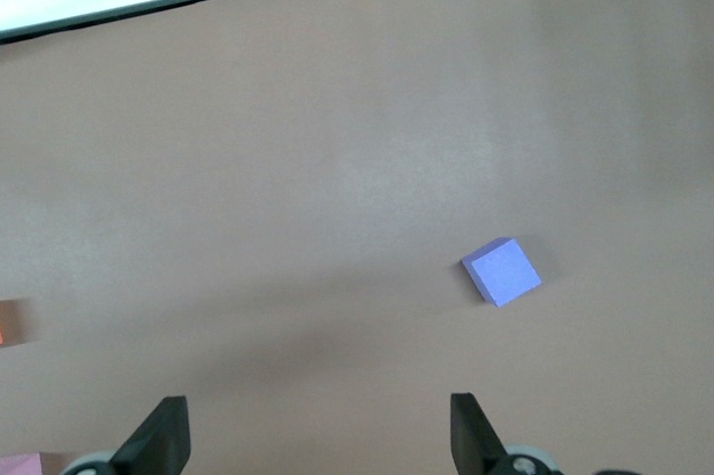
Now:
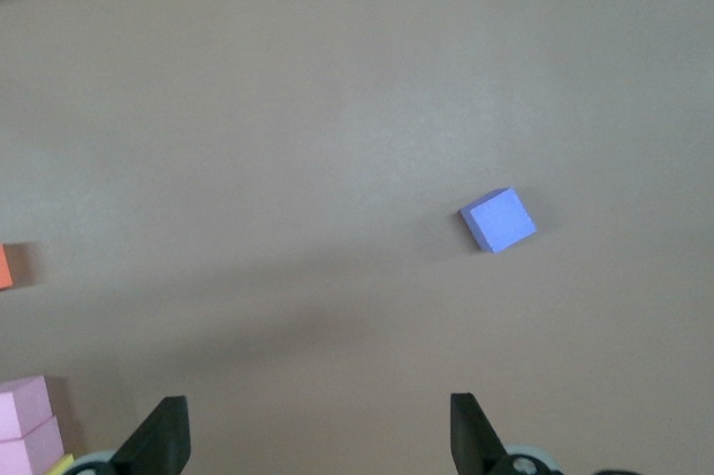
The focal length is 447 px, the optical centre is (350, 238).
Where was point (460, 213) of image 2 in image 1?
[461, 263]
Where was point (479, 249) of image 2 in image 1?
[483, 300]
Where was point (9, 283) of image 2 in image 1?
out of view
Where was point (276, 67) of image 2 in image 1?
[272, 119]
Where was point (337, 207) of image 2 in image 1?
[335, 259]
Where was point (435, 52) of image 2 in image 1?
[432, 101]
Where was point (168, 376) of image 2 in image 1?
hidden
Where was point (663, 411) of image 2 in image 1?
[688, 472]
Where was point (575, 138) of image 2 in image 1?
[577, 185]
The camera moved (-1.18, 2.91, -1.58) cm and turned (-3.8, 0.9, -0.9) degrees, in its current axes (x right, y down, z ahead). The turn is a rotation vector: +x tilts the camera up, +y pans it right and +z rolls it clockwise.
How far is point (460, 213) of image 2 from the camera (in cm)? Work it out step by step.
Match in image 1: (461, 263)
Lens distortion: small
With the camera's turn undone = (461, 263) rotated by (3.8, -0.9, 0.9) degrees = (453, 235)
Parallax in y = 235 - 213 = 22 px
Pixels from centre = 235 - 238 = -3 px
Depth = (focal length · move down - pixels from centre · move ahead) / parallax = (447 · 2.91 - (-3) · (-1.58)) / 22 = (1300.77 - 4.74) / 22 = 1296.03 / 22 = 58.9 cm
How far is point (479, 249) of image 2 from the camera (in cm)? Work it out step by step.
Match in image 1: (483, 300)
Lens distortion: small
With the camera's turn undone = (483, 300) rotated by (3.8, -0.9, 0.9) degrees = (474, 272)
Parallax in y = 272 - 249 = 23 px
Pixels from centre = 272 - 238 = 34 px
Depth = (focal length · move down - pixels from centre · move ahead) / parallax = (447 · 2.91 - 34 · (-1.58)) / 23 = (1300.77 - (-53.72)) / 23 = 1354.49 / 23 = 58.9 cm
